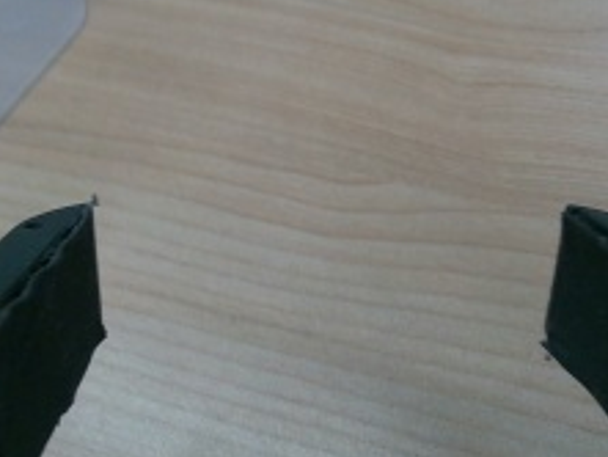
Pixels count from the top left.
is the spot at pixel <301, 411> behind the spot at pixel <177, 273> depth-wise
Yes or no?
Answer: no
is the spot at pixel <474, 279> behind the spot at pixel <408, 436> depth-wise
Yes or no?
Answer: yes
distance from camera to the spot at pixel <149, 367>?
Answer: roughly 14.2 cm
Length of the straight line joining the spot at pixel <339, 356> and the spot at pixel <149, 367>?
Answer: roughly 4.5 cm
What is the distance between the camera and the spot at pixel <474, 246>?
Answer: roughly 16.0 cm
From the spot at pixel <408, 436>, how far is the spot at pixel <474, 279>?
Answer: roughly 4.4 cm
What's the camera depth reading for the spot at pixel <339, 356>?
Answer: roughly 14.3 cm
